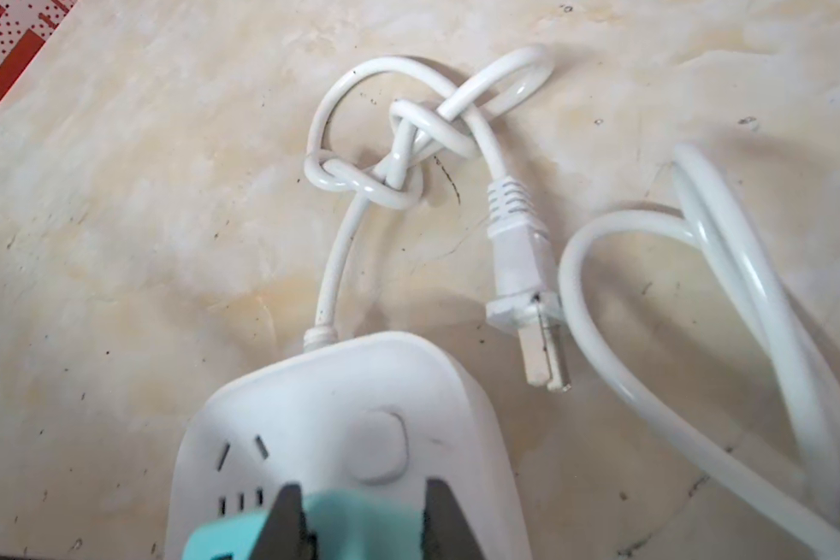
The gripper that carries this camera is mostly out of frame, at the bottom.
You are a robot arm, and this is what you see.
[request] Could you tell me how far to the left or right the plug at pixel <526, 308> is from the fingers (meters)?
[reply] Approximately 0.046 meters right.
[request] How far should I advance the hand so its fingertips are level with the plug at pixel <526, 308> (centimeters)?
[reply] 6.6 centimeters from the fingertips.
